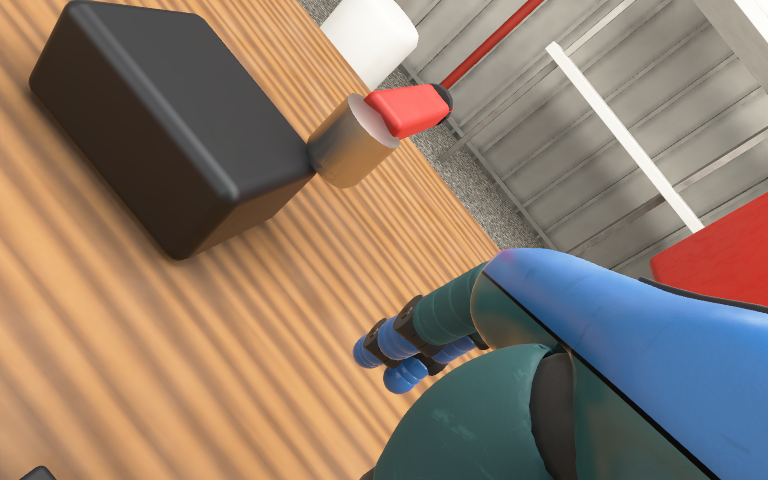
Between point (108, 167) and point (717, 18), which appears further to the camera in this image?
point (717, 18)

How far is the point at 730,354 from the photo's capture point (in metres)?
0.061

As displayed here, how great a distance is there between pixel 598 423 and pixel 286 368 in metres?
0.219

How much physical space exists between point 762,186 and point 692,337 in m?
3.612

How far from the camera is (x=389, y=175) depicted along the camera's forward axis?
50.5 centimetres

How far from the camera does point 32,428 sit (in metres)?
0.171

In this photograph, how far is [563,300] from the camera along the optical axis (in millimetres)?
93

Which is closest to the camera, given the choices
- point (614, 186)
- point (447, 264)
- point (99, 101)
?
point (99, 101)

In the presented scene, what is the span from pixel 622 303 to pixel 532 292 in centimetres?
2.4

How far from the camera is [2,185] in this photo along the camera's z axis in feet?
0.696

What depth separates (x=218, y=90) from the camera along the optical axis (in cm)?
26.0

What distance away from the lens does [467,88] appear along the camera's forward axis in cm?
337.7

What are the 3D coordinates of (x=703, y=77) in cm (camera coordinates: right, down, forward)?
(183.6, -93.4, 286.2)

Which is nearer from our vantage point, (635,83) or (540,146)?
(635,83)

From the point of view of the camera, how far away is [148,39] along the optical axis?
0.792 feet

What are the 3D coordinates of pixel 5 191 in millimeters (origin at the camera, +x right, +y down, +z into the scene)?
(-161, -21, 211)

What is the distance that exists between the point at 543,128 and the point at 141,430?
339.2 centimetres

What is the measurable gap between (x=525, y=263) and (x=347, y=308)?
22.8 centimetres

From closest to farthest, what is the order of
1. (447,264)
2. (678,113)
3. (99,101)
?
1. (99,101)
2. (447,264)
3. (678,113)

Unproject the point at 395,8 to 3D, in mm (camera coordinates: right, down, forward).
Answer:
(50, -1012, 2178)

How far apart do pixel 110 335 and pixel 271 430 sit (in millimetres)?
84

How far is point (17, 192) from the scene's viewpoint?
0.705 feet

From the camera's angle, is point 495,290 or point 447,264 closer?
point 495,290
